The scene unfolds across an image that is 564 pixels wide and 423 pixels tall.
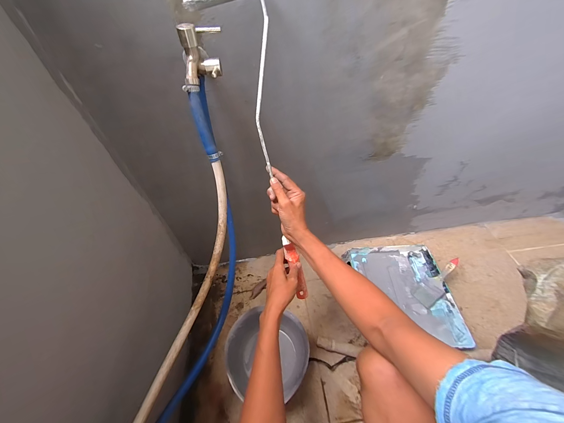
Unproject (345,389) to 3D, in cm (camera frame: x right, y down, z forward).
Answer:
(17.8, 50.3, 67.8)

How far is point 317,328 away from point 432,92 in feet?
2.44

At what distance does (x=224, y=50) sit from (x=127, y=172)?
0.38 metres

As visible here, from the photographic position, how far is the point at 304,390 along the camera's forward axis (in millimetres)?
679

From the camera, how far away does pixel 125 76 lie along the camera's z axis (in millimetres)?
451

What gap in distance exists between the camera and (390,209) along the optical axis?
920mm

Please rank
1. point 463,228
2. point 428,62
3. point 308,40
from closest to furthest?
point 308,40 < point 428,62 < point 463,228

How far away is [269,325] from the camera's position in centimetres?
41.6

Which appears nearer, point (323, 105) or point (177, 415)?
point (323, 105)

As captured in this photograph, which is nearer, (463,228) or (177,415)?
(177,415)

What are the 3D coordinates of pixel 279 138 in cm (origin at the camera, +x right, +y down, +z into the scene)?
(-0.6, -17.8, 59.0)

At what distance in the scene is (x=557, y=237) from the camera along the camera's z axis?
1.00 m

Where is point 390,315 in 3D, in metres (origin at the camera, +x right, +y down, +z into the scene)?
(0.173, 0.166, 0.383)

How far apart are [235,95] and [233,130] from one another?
0.08 meters

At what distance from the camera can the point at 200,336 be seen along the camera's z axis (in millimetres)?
788

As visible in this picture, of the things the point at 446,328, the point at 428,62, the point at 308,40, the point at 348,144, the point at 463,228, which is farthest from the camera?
the point at 463,228

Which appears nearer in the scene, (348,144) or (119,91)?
(119,91)

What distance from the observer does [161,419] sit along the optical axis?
408 millimetres

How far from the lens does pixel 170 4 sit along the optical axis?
0.39 metres

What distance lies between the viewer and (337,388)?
0.68m

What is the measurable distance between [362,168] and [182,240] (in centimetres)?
67.1

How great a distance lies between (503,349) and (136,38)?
0.85 m

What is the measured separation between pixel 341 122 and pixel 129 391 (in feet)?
2.47
